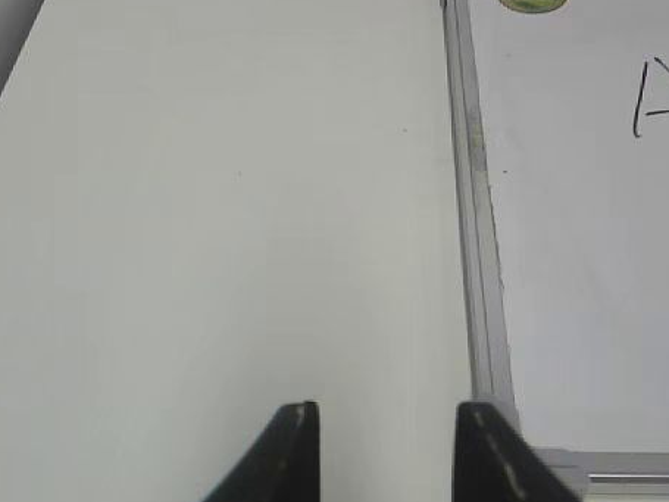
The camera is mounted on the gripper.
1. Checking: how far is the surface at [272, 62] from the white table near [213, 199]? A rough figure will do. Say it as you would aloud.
fifteen centimetres
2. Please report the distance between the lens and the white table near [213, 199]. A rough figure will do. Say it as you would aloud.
forty-eight centimetres
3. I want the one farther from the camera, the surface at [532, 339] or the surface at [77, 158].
the surface at [77, 158]
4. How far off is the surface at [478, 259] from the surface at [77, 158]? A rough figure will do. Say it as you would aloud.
twenty-eight centimetres
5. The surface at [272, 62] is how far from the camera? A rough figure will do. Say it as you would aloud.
fifty-seven centimetres
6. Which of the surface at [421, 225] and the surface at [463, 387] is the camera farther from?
the surface at [421, 225]
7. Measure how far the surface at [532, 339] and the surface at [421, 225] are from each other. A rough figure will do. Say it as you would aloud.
ten centimetres
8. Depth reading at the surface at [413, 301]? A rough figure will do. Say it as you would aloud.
forty-two centimetres
